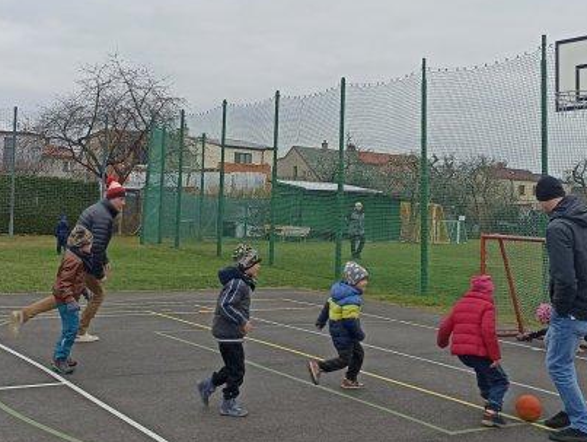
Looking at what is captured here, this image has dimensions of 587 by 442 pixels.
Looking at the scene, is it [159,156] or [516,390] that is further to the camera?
[159,156]

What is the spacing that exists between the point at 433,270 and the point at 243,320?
1274 cm

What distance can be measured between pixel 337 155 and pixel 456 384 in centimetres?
1148

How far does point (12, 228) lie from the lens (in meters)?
34.0

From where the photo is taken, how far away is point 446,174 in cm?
1746

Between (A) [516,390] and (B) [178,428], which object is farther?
(A) [516,390]

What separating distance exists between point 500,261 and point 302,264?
587cm

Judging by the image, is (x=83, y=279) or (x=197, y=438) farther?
(x=83, y=279)

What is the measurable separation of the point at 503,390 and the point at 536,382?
2.15 metres

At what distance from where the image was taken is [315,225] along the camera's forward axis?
2199cm

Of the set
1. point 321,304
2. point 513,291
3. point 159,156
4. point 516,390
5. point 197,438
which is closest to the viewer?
point 197,438

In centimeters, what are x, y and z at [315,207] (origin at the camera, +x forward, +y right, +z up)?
(2205, 55, 34)

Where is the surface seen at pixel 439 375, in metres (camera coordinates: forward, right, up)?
(9.52, 1.57, -1.66)

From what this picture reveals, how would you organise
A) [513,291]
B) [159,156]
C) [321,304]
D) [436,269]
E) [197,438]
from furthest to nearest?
[159,156] → [436,269] → [321,304] → [513,291] → [197,438]

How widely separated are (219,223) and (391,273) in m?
6.45

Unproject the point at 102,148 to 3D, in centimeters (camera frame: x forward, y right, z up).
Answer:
(4527, -1012, 387)

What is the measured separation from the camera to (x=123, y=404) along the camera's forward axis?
779cm

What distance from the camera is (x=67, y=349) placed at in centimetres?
911

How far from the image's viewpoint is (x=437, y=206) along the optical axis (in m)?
17.9

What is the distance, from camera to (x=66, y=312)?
9.23 m

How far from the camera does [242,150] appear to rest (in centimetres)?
2747

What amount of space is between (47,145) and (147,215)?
21.1m

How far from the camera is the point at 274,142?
75.2ft
